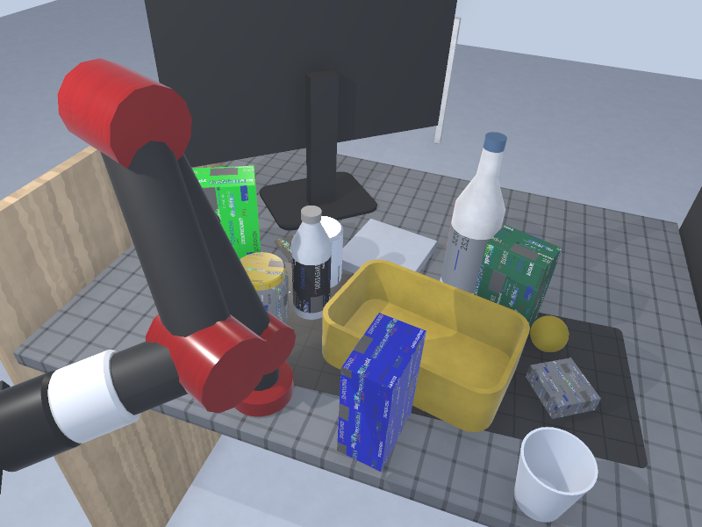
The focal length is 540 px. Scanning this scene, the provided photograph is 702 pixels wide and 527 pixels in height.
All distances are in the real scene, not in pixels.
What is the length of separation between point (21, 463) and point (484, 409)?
0.51m

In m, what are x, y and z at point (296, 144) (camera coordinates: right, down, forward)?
(-0.107, -0.232, 1.050)

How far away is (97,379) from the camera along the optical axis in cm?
40.9

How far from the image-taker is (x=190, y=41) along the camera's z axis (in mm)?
857

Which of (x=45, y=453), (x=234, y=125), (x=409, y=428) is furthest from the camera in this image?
(x=234, y=125)

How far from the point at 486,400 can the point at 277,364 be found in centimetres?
27.1

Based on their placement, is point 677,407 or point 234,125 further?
point 234,125

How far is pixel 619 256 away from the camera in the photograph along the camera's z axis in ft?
3.45

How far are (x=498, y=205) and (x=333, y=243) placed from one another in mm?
265

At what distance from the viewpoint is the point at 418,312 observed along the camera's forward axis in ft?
2.92

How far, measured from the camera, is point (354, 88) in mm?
1031

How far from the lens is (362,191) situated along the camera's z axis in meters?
1.18

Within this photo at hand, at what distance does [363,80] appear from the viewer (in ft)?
3.38

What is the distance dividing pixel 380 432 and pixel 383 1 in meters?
0.74

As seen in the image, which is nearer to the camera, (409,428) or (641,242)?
(409,428)

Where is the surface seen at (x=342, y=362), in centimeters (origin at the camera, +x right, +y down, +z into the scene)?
(-1.2, 14.5, 78.8)

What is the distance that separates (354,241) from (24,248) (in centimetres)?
53.4

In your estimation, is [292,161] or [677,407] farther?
[292,161]

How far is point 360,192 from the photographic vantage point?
117.4cm

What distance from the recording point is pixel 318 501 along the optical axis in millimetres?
1506

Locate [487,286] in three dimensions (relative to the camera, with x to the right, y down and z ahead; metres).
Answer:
(0.208, 0.035, 0.820)

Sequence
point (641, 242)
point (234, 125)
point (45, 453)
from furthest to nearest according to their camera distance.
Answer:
point (641, 242), point (234, 125), point (45, 453)

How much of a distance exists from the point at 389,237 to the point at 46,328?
59.9cm
